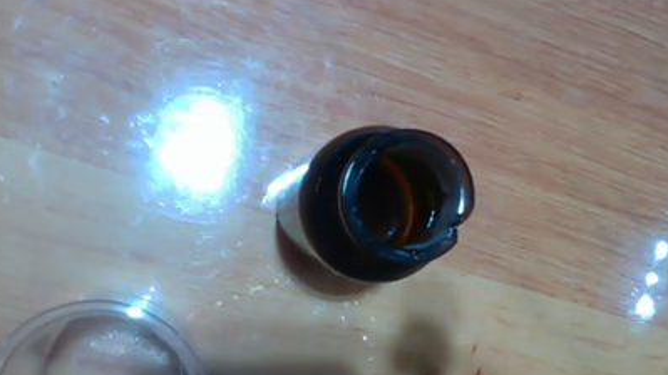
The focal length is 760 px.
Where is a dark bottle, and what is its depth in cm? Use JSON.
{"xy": [380, 198], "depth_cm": 24.3}
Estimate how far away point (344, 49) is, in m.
0.334
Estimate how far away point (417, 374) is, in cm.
34.0
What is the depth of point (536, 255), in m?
0.346
